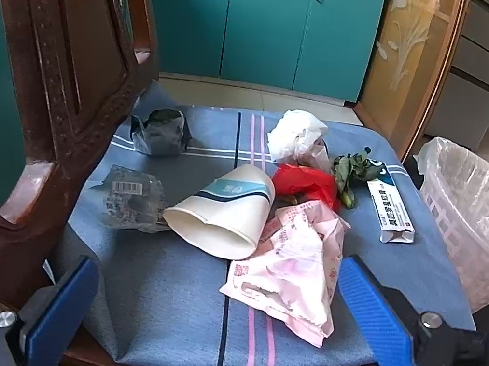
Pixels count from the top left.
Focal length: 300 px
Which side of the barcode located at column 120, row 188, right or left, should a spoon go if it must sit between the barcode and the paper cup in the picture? right
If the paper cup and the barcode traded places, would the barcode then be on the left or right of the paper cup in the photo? right
